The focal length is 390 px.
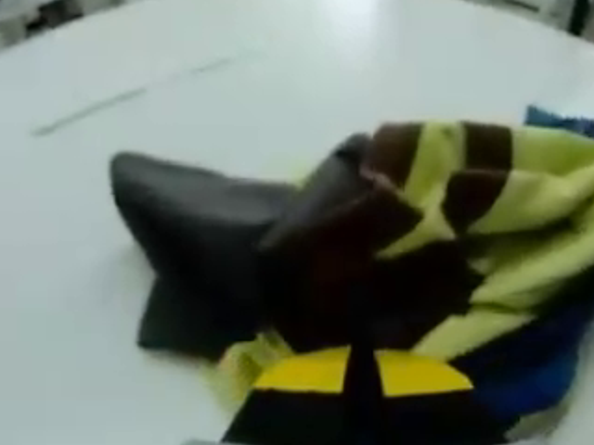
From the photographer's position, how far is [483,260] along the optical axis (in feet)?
0.408

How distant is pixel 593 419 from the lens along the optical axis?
112mm

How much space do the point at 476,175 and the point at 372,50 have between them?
0.329 meters

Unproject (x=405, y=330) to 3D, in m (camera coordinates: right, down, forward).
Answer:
(0.034, 0.036, 0.121)

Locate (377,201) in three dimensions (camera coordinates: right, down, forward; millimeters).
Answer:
(25, -7, 121)

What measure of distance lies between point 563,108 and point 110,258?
38.4 cm

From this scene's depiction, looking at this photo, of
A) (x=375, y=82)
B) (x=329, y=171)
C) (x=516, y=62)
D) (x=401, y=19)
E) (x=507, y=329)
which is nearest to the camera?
(x=507, y=329)

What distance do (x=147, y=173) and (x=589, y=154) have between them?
0.617 ft

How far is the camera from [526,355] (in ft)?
0.376

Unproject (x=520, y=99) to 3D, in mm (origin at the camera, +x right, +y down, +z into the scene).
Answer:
(205, -112, 309)

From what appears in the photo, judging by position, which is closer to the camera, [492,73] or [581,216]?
[581,216]

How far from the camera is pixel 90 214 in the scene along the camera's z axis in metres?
0.233

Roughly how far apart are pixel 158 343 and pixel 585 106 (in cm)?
40.0

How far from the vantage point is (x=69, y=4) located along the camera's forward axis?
11.629 ft

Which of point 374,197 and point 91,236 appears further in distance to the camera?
point 91,236

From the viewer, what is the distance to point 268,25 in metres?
0.505

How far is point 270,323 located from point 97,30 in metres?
0.719

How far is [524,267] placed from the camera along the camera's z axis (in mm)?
118

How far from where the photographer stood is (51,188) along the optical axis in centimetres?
25.8

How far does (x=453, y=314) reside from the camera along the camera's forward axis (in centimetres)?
12.3

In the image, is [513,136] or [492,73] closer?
[513,136]

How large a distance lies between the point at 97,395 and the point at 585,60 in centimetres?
61.1

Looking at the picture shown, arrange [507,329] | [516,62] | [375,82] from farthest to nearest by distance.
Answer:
[516,62] → [375,82] → [507,329]
